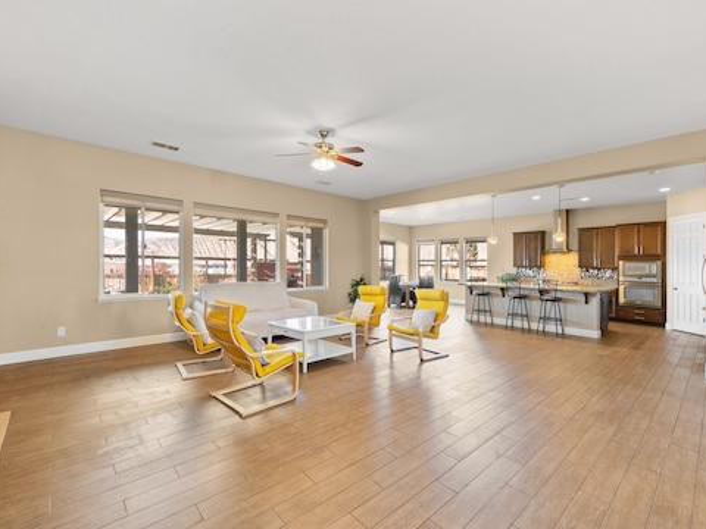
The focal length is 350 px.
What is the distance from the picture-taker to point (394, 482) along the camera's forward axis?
210 centimetres

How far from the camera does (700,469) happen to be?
7.51ft

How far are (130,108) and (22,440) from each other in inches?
125

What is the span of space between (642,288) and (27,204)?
11.3 m

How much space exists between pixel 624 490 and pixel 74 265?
6260mm

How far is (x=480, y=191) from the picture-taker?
633 cm

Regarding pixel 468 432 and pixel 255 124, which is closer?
pixel 468 432

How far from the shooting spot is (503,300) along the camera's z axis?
780cm

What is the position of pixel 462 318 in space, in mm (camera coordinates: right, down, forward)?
(2724, 1341, 8781)

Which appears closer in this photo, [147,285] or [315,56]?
[315,56]

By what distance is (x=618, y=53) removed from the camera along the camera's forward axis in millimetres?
2726

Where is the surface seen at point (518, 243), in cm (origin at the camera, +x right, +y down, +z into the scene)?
(480, -61, 1026)

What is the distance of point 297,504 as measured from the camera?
1.91 meters

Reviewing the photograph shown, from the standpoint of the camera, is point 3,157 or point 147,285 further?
point 147,285

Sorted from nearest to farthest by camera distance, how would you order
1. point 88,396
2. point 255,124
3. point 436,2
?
1. point 436,2
2. point 88,396
3. point 255,124

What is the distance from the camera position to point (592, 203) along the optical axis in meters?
8.55

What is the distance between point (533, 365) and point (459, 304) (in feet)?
24.0

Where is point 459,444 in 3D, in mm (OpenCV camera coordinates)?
(775, 1312, 2566)

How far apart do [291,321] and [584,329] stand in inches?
215

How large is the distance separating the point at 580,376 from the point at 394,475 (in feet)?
10.2

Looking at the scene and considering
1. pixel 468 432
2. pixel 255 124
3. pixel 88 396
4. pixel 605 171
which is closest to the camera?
pixel 468 432

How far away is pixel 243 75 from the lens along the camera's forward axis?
120 inches

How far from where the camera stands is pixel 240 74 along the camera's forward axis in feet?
9.94
